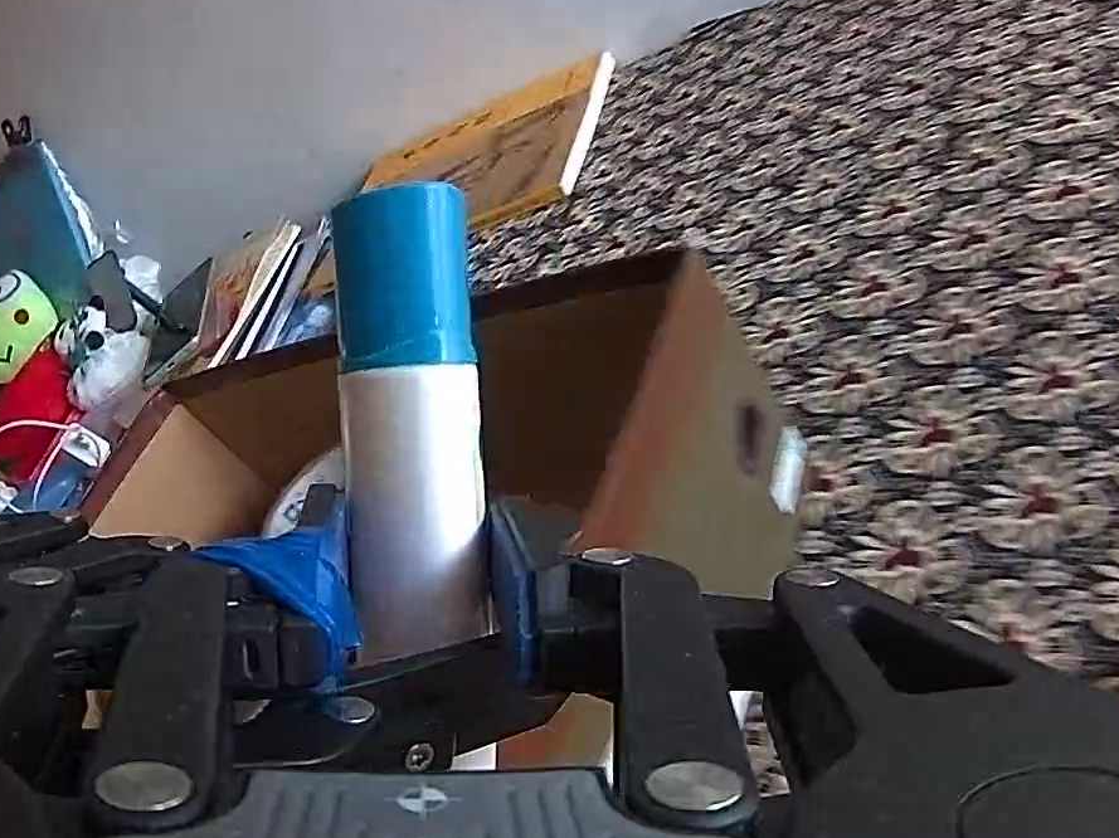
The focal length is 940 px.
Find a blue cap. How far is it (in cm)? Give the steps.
Location: (399, 239)
Opposite edges: (395, 185), (408, 365)
Size in pixels = sqrt((408 - 395)**2 + (365 - 185)**2) = 180 px
Actual size ~ 2.2 cm
Depth = focal length * actual size / size in pixels = 940 * 2.2 / 180 = 11.5 cm
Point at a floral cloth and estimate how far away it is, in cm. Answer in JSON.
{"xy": [1064, 233], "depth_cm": 30.9}
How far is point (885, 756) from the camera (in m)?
0.056
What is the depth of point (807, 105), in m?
0.505
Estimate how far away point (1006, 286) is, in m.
0.315
